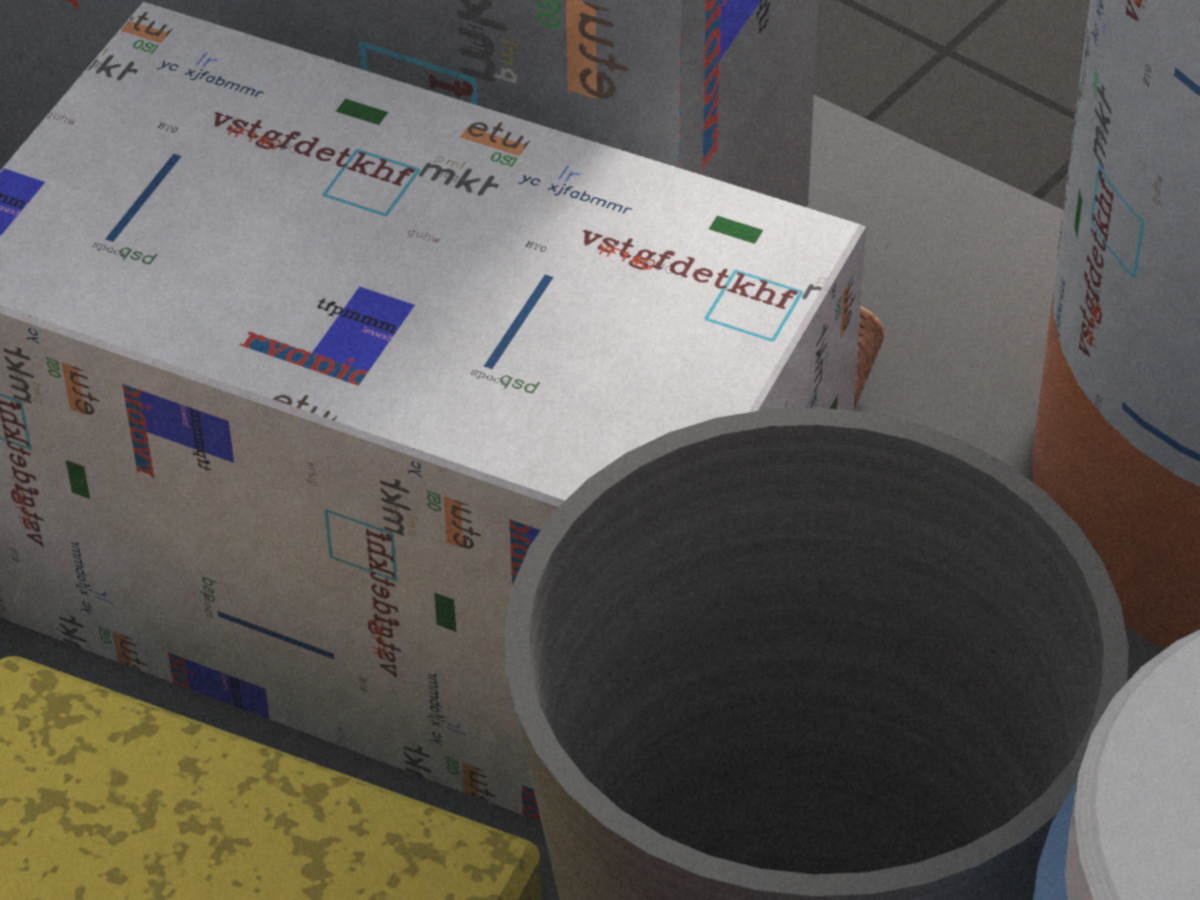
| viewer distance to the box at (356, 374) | 47 cm. |
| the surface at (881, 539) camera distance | 44 cm. |
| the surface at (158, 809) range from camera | 48 cm. |
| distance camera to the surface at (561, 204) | 49 cm. |
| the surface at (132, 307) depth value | 48 cm. |
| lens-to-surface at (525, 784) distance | 51 cm. |
